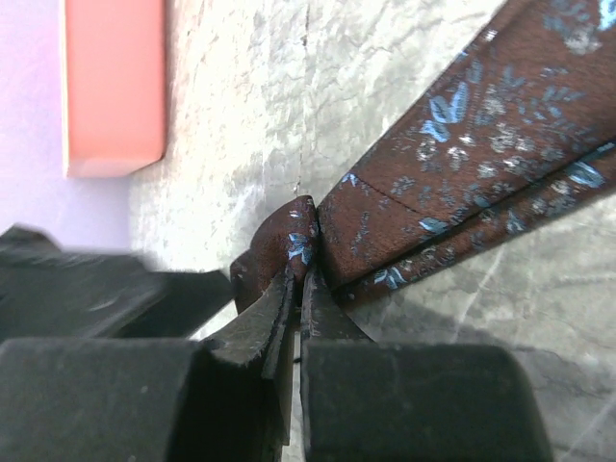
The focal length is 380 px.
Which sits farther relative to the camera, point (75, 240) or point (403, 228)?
point (75, 240)

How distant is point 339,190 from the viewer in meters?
0.127

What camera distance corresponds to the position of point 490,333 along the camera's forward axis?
96 mm

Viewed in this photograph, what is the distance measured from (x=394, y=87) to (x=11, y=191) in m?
0.636

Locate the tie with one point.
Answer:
(462, 164)

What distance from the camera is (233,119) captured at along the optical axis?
0.234m

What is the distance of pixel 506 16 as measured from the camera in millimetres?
78

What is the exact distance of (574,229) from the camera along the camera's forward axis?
0.080m

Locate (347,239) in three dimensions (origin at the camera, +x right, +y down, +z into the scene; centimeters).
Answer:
(1.0, 0.3, 12.3)

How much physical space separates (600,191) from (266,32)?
0.570 feet

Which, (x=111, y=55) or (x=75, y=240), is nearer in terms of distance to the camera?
(x=111, y=55)

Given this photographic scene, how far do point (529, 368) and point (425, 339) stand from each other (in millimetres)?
31

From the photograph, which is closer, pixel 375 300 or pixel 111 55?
pixel 375 300

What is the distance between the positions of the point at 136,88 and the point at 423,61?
325 mm

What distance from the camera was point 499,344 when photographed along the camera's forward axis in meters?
0.094

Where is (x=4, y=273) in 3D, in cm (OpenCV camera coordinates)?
(-7.5, 1.1, 9.1)

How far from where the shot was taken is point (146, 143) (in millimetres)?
366

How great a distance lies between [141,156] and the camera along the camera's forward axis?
0.373 meters
